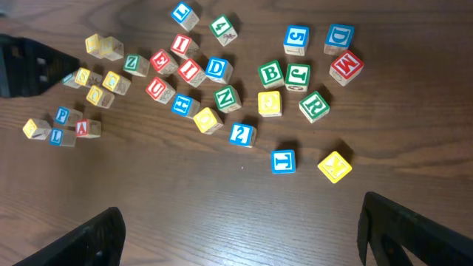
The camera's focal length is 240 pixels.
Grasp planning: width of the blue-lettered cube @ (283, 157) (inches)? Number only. 1.2
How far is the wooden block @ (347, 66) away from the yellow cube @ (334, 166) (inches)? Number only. 5.2
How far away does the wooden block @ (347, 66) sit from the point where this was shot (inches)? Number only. 12.2
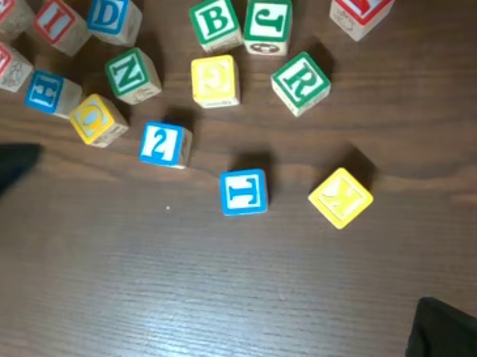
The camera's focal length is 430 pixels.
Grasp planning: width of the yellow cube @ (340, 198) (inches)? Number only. 1.2
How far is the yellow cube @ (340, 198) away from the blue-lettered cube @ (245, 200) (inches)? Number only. 2.5
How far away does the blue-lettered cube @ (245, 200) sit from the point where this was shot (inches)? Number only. 11.6
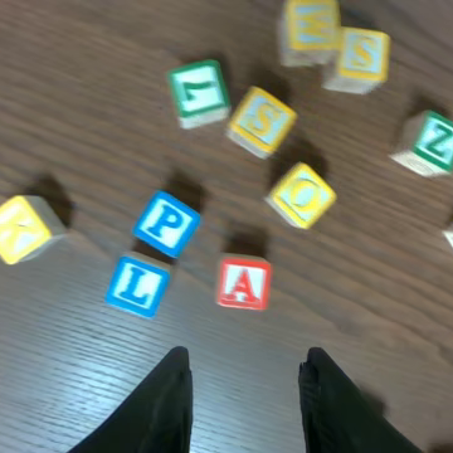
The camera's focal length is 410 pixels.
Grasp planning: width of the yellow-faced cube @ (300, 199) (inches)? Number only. 1.3
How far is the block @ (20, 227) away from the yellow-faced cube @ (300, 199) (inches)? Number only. 6.4
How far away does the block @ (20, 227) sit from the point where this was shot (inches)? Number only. 9.2
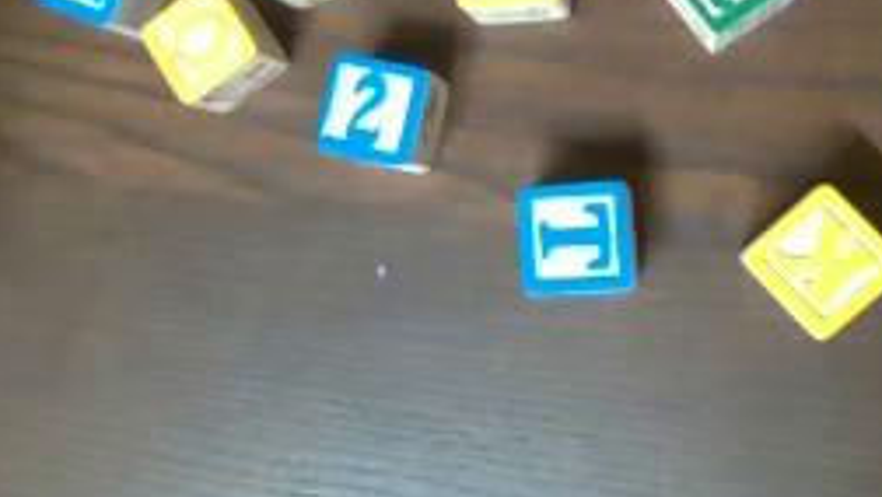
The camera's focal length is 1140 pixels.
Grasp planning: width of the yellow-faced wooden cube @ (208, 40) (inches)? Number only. 1.4
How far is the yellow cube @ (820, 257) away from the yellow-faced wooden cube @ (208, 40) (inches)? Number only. 7.4
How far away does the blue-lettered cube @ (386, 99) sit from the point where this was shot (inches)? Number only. 13.1
